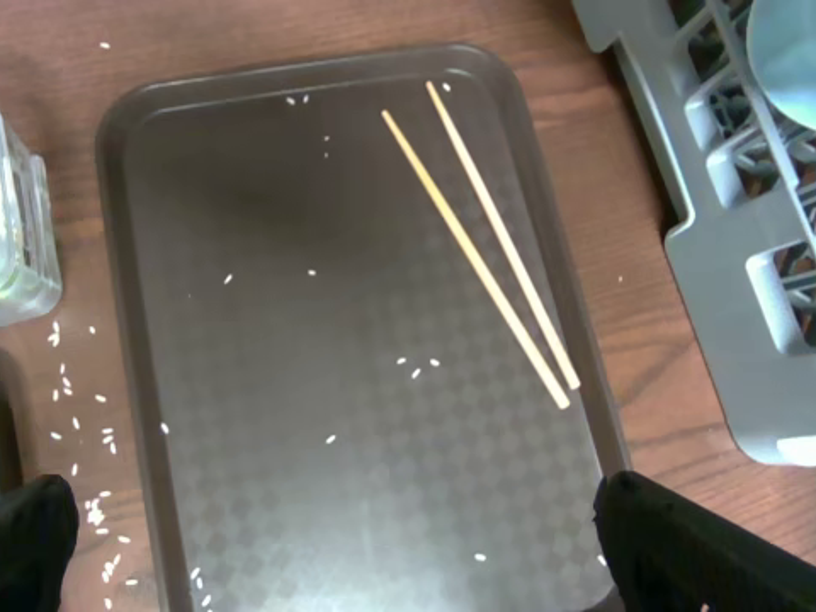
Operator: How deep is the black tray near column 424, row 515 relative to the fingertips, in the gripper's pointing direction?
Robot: approximately 18.4 centimetres
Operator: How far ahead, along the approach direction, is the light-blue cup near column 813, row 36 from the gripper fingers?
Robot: approximately 25.6 centimetres
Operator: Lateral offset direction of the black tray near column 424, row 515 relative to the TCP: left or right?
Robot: right
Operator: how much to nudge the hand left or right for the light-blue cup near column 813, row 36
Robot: right 25.3 centimetres
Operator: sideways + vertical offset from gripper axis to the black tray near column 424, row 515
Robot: right 5.4 centimetres and down 20.0 centimetres
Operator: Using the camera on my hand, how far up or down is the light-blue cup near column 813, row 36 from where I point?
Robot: up 7.3 centimetres
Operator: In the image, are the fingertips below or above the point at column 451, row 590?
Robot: above
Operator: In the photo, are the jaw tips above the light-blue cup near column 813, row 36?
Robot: no
